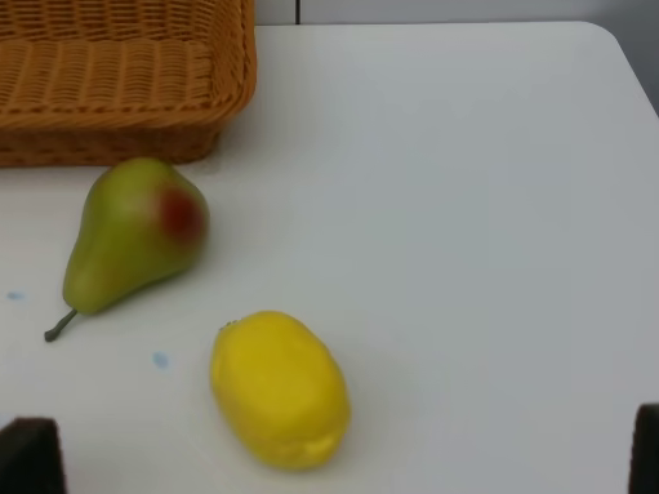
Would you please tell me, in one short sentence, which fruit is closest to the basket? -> The green pear is closest to the basket.
does the lemon at pixel 280,388 sit further than 30in away from the lens -> no
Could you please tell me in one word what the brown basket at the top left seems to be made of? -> Wicker
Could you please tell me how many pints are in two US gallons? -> 16 US pints
Check whether the distance from the camera to pixel 551,453 is below 10in. -> no
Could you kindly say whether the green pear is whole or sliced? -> Whole and uncut
